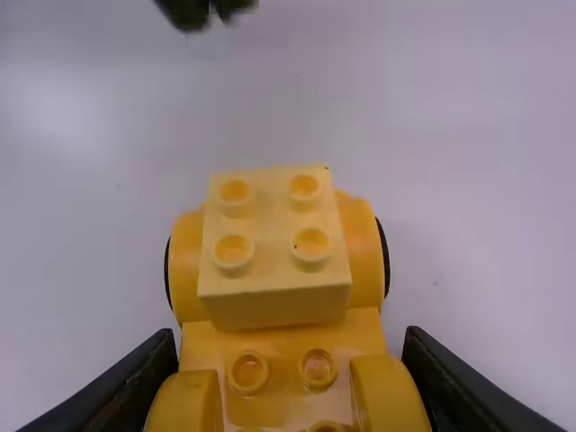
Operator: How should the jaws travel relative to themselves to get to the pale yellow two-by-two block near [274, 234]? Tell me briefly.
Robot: Should be 0.4 cm left, 3.4 cm up and 0.3 cm forward.
